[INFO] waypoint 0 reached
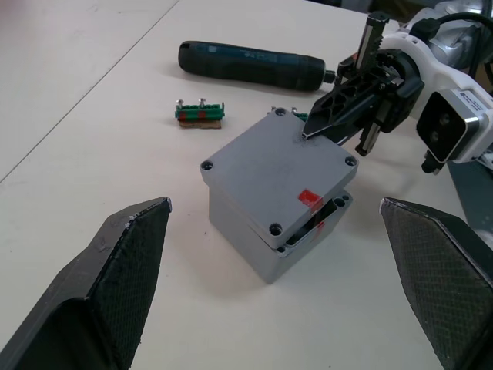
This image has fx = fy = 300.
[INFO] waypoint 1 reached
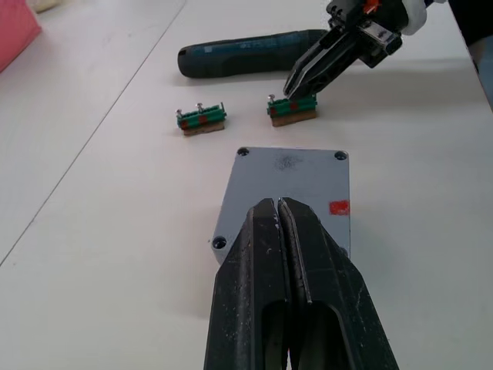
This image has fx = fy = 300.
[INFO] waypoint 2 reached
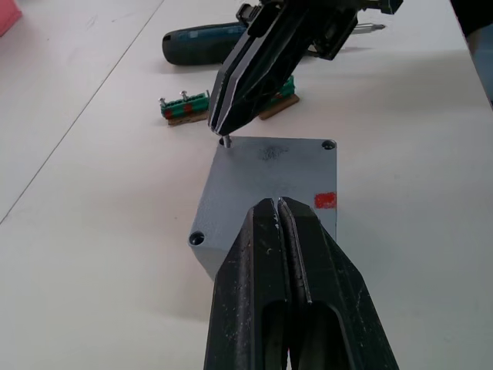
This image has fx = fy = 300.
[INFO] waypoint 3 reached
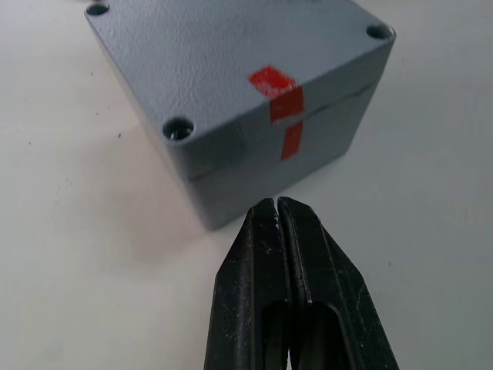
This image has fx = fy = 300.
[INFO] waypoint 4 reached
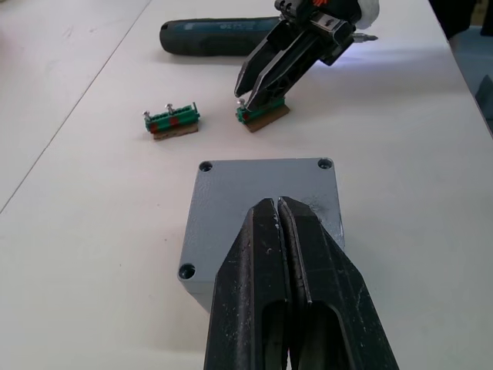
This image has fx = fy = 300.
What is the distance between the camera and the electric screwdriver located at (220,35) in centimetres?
about 31.7 centimeters
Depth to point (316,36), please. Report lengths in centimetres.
about 22.3 centimeters
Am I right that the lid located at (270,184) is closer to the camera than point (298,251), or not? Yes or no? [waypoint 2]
no
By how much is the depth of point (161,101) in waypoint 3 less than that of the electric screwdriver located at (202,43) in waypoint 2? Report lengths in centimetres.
23.7 centimeters
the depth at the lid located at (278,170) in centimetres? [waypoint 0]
about 18.5 centimeters
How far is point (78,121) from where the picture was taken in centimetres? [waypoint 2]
about 30.7 centimeters
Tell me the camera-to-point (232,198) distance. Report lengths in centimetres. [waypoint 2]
about 15.6 centimeters
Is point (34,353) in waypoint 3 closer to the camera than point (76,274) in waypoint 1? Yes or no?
yes
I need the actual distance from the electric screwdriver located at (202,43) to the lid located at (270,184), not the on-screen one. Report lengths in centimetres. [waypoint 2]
about 22.2 centimeters
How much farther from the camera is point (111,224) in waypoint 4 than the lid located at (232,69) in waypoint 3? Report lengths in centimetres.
14.1 centimeters
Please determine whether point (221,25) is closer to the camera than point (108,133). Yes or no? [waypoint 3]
yes
